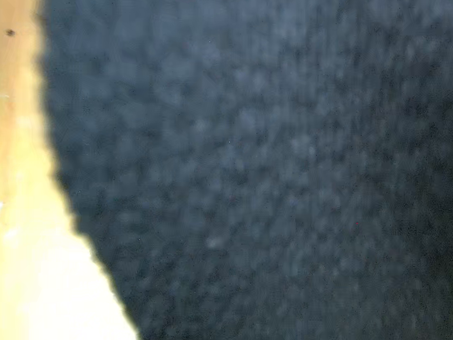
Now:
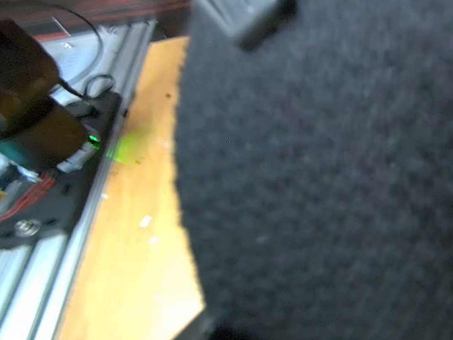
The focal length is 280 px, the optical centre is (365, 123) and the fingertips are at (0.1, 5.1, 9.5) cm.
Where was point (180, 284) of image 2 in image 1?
[64, 288]
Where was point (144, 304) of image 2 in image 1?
[5, 320]
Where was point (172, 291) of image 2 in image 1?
[47, 296]
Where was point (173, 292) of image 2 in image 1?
[48, 298]
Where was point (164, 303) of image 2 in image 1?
[37, 314]
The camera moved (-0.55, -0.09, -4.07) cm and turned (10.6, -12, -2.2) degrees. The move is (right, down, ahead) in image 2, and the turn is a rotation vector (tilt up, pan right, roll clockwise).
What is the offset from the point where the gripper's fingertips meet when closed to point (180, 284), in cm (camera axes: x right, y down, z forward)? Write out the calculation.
In image 1: (64, 288)
Lens distortion: small
Without the rotation = (64, 288) rotated by (-10.6, 12, 2.2) degrees = (137, 316)
Shift in x = 137 - 180 = -43 px
Pixels from centre = 137 - 365 = -228 px
Depth = (focal length * move right - pixels from centre * move ahead) / shift = (280 * (-0.55) - (-228) * (-4.07)) / (-43) = (-154 - 927.96) / (-43) = -1081.96 / (-43) = 25.2 cm
Right of the camera: about -16.7 cm
Down from the camera: about 13.6 cm
Offset = (right, down, depth) - fingertips = (-16.7, 13.6, 25.2) - (0.1, 5.1, 9.5) = (-16.8, 8.5, 15.7) cm
Is that point where the fingertips would close? no
